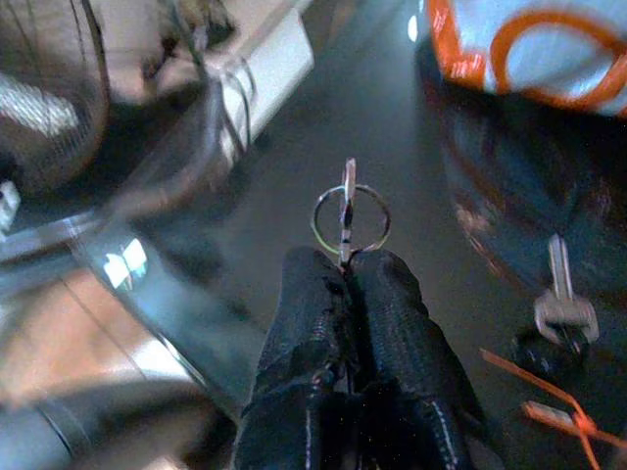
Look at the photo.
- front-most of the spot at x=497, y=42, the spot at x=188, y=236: The spot at x=497, y=42.
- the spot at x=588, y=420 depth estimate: 0.14 m.
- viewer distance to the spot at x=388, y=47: 0.27 m.
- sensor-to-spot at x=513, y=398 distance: 0.15 m.
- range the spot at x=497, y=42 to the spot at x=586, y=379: 0.15 m.
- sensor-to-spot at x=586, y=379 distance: 0.15 m.
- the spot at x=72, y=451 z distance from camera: 0.30 m.
